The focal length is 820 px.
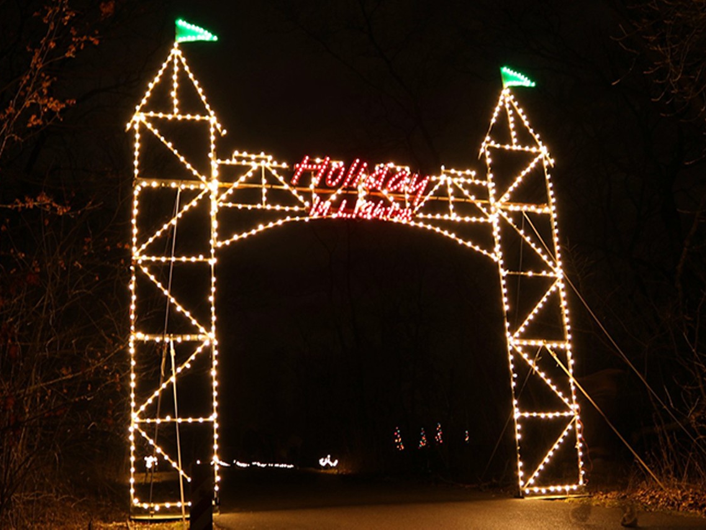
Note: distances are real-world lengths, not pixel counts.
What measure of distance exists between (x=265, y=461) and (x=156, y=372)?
19.4m

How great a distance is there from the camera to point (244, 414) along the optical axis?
47062 millimetres

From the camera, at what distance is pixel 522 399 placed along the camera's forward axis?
19821mm

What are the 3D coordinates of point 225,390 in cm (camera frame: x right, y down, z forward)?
(-653, 641, 4181)

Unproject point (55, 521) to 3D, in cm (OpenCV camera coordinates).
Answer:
(-332, 286, 914)

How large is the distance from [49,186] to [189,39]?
3120mm

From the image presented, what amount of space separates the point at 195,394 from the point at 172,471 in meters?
10.9

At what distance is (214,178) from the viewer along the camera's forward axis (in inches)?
427

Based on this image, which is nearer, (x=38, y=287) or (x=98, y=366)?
(x=98, y=366)

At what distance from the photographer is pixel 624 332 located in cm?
1919

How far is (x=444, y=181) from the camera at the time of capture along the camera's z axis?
1224cm

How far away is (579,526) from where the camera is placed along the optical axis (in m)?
8.86

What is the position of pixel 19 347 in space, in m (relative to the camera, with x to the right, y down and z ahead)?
(-2.98, 0.73, 7.33)

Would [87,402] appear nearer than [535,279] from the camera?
Yes

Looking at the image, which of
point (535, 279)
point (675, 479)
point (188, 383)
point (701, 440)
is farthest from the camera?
point (188, 383)

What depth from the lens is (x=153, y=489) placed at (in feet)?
47.8

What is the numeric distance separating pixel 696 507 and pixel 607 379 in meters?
6.92

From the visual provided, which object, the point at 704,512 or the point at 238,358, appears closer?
the point at 704,512

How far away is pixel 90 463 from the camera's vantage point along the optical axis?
49.0ft

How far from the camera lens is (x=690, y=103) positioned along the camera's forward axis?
1384 centimetres

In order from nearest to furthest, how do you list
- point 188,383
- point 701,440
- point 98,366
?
1. point 98,366
2. point 701,440
3. point 188,383

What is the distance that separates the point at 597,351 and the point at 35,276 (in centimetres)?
1582

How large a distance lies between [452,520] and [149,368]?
40.4 feet
